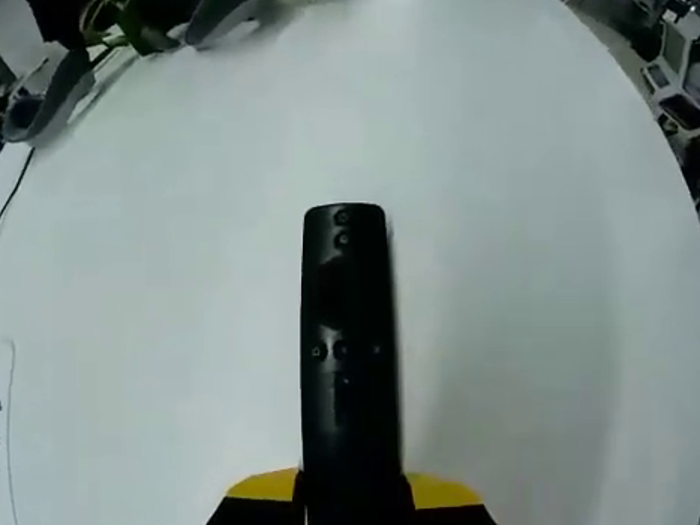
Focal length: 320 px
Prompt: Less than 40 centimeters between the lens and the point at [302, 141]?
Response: Yes.

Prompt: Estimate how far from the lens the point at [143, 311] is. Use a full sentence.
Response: The distance between the lens and the point at [143, 311] is 14.3 centimeters.

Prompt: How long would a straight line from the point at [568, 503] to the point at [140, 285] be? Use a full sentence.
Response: As the crow flies, the point at [568, 503] to the point at [140, 285] is 25.1 centimeters.

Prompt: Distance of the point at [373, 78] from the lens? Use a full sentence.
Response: As far as I can tell, the point at [373, 78] is 20.3 centimeters from the camera.

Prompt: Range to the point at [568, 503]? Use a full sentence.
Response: From the lens, the point at [568, 503] is about 9.0 centimeters away.

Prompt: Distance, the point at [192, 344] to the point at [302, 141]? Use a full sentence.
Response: The Euclidean distance from the point at [192, 344] to the point at [302, 141] measures 12.7 centimeters.

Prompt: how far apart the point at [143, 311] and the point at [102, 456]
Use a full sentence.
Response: The real-world distance between the point at [143, 311] and the point at [102, 456] is approximately 8.9 centimeters.

